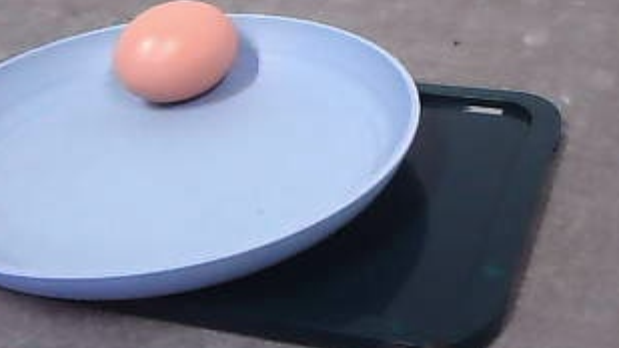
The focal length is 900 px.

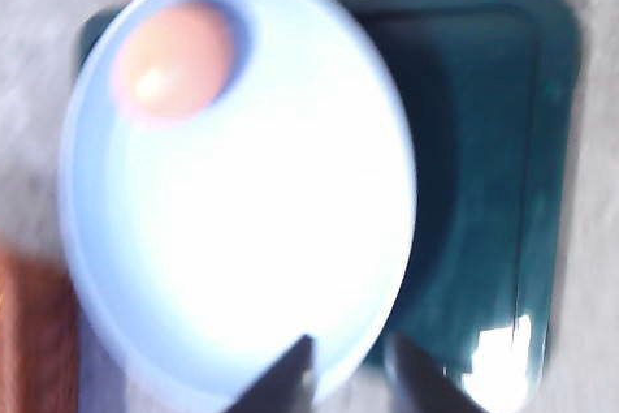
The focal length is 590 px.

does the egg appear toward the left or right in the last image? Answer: left
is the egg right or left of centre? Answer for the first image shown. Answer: left
